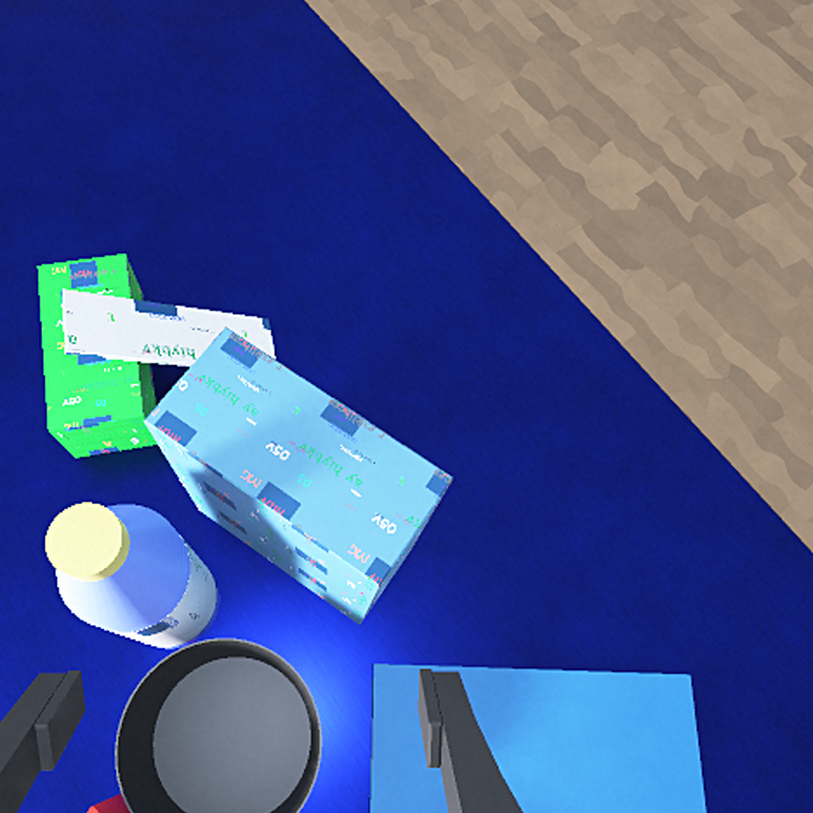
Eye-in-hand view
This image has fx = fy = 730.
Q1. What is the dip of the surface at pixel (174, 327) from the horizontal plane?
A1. approximately 31°

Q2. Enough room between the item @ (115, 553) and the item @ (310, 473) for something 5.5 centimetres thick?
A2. no

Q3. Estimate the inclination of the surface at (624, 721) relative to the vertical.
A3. approximately 90°

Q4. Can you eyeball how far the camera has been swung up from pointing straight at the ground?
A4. approximately 24°

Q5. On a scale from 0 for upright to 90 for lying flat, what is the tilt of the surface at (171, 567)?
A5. approximately 24°

